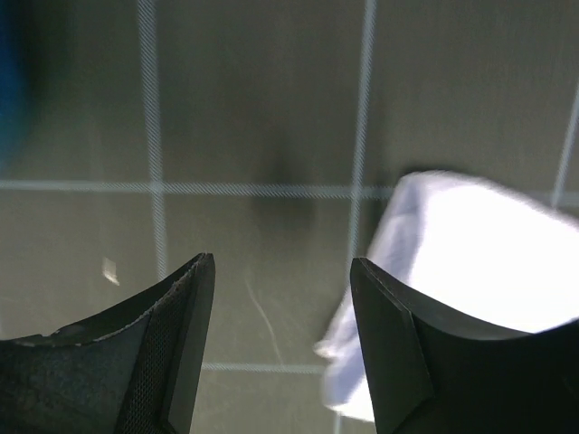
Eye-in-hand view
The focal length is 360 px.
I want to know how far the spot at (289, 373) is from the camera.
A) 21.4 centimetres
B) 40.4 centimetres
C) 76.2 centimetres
A)

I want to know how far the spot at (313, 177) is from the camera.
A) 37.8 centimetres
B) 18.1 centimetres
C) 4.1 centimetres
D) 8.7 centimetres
B)

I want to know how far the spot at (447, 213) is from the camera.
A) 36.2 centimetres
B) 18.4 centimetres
B)

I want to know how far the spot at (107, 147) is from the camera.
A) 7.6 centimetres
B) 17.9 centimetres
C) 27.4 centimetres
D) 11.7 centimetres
B)

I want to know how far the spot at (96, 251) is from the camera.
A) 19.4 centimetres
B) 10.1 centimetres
A)

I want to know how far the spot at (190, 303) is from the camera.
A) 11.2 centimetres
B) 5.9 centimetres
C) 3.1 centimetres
A)

